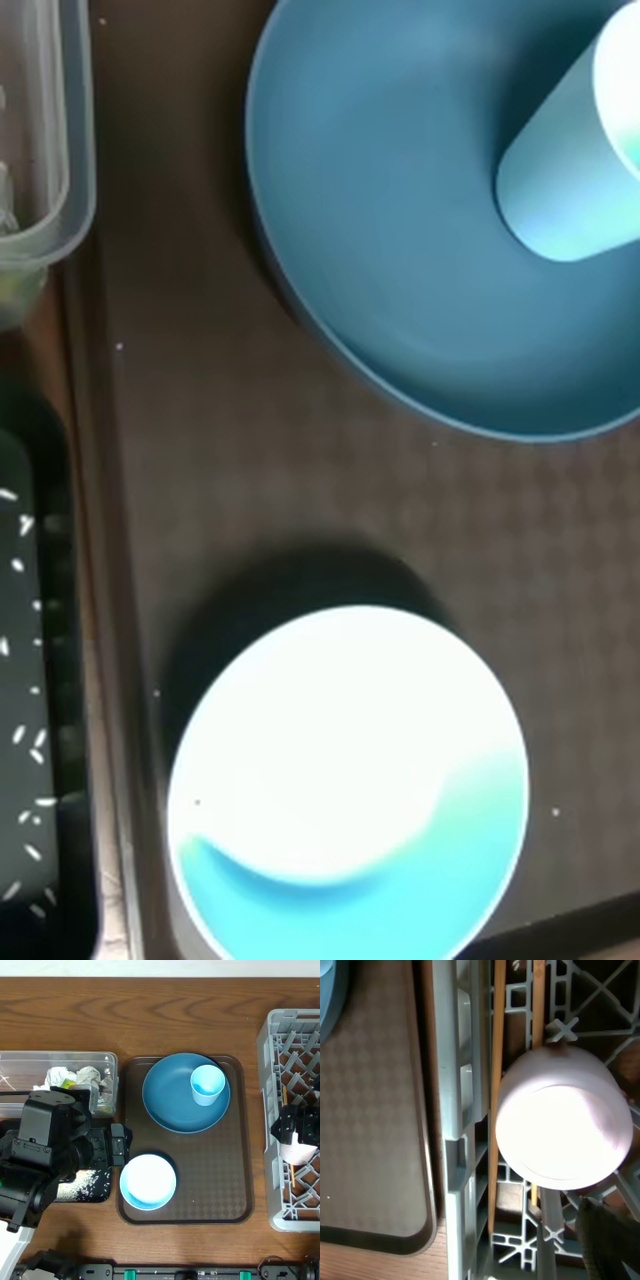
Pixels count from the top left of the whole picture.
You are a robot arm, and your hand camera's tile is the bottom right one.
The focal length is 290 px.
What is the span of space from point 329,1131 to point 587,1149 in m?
0.25

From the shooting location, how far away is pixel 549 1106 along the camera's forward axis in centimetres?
13.1

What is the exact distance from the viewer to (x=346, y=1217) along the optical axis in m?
0.30

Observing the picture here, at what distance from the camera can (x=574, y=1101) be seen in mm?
129

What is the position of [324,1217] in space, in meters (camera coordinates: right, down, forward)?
(-0.181, 0.114, 0.311)

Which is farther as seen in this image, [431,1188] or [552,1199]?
[431,1188]

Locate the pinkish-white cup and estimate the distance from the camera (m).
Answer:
(564,1124), 0.132 m

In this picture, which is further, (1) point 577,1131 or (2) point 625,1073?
(2) point 625,1073

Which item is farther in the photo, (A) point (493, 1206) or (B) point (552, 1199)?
(A) point (493, 1206)

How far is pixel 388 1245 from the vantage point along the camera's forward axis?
299 mm

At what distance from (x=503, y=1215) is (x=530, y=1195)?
1.41 inches

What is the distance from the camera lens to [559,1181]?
0.462 feet

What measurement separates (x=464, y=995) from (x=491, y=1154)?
4.90 inches

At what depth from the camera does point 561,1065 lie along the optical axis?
0.457ft

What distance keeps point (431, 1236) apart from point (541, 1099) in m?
0.21

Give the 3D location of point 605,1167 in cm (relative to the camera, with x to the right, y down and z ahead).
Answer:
(5.4, 2.1, 13.6)

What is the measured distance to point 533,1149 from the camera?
5.41 inches

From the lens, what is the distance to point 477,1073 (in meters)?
0.18
